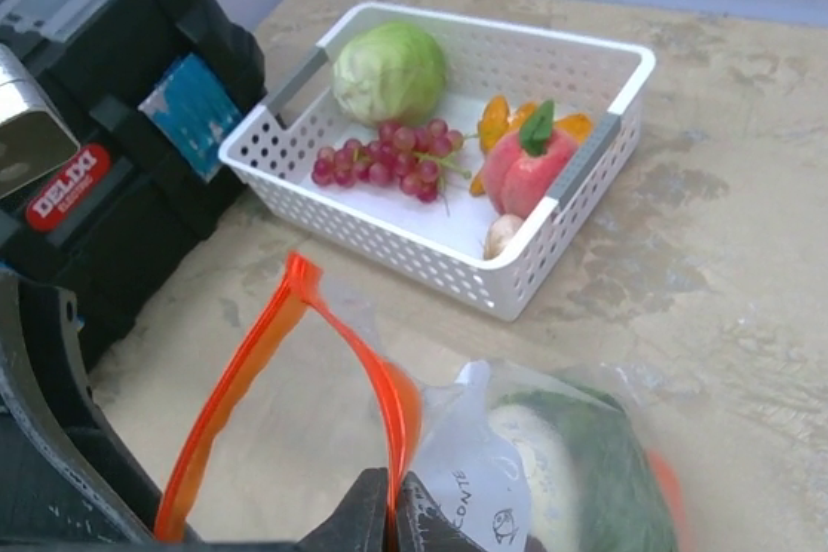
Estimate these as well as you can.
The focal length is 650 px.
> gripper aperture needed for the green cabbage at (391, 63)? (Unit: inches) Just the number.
3.7
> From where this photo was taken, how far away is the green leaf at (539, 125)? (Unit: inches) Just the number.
17.6
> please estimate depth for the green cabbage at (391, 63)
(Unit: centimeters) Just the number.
52.0
